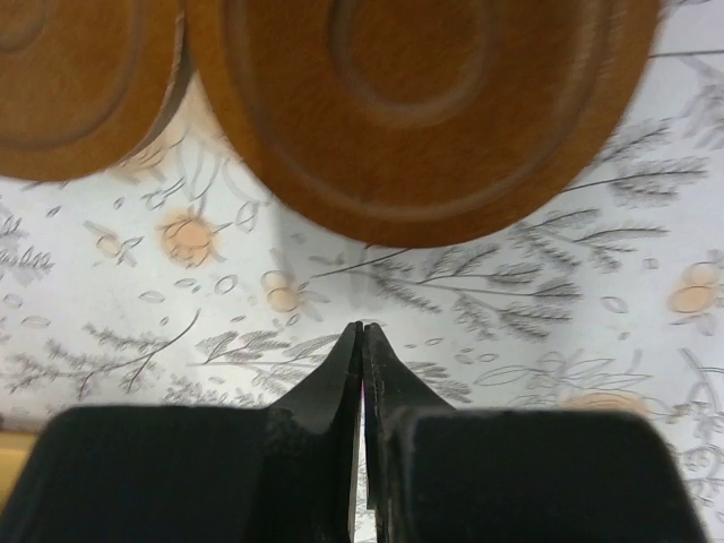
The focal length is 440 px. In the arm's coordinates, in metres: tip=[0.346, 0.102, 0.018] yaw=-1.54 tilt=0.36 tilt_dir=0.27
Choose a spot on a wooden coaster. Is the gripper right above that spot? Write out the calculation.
Wooden coaster: pixel (413, 123)
Where the gripper would land: (367, 311)
Gap right in the picture ≈ 0.013 m
Gap up in the picture ≈ 0.068 m
Picture right, in the arm's axes = (cos(yaw), sin(yaw)) = (cos(-1.54), sin(-1.54)) = (0.031, -1.000)
Picture up, in the arm's axes = (-sin(yaw), cos(yaw)) = (1.000, 0.031)
Move = gap right · picture right + gap up · picture up = 0.013 · (0.031, -1.000) + 0.068 · (1.000, 0.031) = (0.068, -0.011) m
Target = tip + move = (0.346, 0.102) + (0.068, -0.011) = (0.414, 0.091) m
Length of the move = √(0.068² + (-0.011)²) = 0.069 m
Lined up (within 0.02 m)? 0.069 ≥ 0.02, so no
